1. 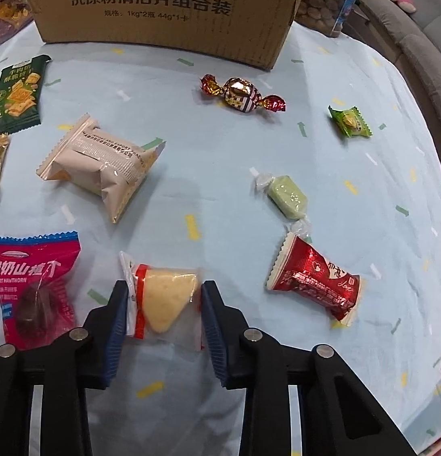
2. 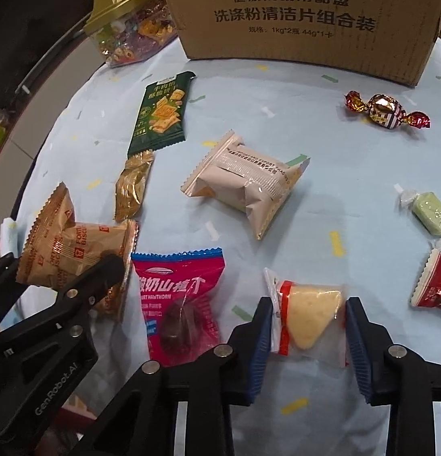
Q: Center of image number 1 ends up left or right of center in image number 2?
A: right
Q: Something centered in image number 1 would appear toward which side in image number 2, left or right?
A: right
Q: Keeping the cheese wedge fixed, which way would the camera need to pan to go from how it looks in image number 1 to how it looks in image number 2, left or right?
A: left
